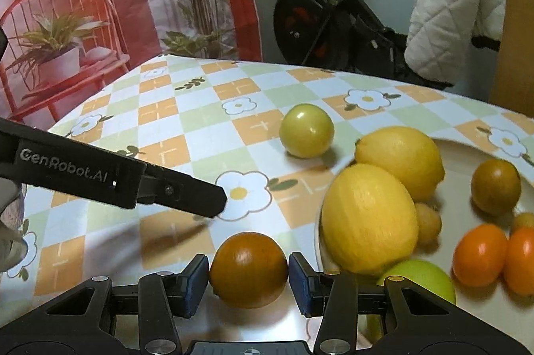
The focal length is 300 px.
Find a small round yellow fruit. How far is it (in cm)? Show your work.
Location: (307, 131)
Opposite edges: (279, 130), (334, 130)
Span in pixels = 334 - 279 = 55 px
Real span: about 4.5 cm
Depth = focal length * real span / span in pixels = 300 * 4.5 / 55 = 24.5 cm
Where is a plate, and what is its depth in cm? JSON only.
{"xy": [455, 188], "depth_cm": 19.4}
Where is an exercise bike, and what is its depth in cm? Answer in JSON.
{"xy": [324, 25], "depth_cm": 99.6}
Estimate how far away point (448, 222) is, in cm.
17.6
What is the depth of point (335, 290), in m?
0.086
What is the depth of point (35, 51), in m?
0.630
